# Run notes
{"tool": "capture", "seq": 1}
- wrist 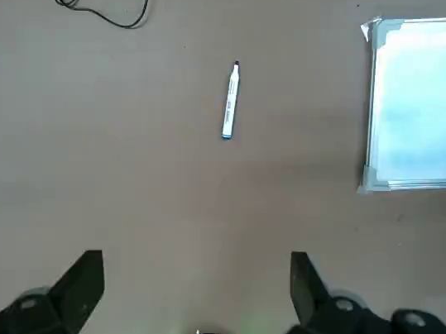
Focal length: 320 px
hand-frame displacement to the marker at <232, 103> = 0.030 m right / 0.085 m up / 0.426 m forward.
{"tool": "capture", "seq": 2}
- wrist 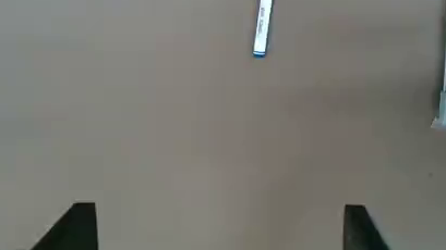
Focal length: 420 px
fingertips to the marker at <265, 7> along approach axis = 0.423 m.
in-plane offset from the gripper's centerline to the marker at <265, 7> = 0.028 m right / 0.088 m up.
